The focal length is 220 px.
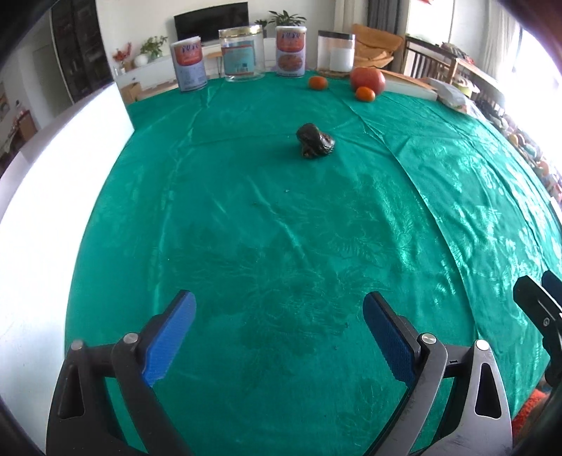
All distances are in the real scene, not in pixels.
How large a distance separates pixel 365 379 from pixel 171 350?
107mm

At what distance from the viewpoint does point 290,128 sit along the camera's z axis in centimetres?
24.2

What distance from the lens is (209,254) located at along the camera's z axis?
149 millimetres

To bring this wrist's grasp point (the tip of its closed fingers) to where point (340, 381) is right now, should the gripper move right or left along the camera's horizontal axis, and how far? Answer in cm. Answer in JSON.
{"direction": "right", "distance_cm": 3.6}

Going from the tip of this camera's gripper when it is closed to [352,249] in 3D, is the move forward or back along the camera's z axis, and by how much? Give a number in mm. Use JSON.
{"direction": "forward", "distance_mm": 20}

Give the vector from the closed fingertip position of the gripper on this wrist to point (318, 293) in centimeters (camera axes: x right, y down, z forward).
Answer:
(2.6, 0.4, 0.2)

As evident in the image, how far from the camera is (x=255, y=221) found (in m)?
0.165

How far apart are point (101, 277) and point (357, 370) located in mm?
205

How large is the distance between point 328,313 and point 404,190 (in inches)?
5.57

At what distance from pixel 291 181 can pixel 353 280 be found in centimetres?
10.1

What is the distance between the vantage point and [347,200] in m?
0.175

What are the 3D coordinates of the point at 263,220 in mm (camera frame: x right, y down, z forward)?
(-12, -10, 165)

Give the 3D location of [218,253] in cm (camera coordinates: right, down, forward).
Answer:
(-4.3, 1.5, 15.0)

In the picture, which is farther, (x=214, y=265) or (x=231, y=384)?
(x=214, y=265)

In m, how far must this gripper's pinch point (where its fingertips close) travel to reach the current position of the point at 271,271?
0.015

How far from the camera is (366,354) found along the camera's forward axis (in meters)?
0.109

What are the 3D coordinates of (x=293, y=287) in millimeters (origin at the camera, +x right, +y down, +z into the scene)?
(9, 35, 136)

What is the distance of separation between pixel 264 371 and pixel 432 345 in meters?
0.090

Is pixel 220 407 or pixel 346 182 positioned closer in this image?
pixel 220 407

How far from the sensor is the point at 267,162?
0.670 ft

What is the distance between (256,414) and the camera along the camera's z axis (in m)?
0.091

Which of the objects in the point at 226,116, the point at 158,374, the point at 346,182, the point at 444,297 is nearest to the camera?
the point at 158,374

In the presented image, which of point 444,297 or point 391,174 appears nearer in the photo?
point 444,297

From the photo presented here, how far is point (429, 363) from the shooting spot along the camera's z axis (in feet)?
0.168

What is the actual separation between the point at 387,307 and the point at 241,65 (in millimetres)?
460

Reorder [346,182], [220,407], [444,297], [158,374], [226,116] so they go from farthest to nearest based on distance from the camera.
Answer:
1. [226,116]
2. [346,182]
3. [444,297]
4. [220,407]
5. [158,374]

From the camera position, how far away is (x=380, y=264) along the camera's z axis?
0.466 feet
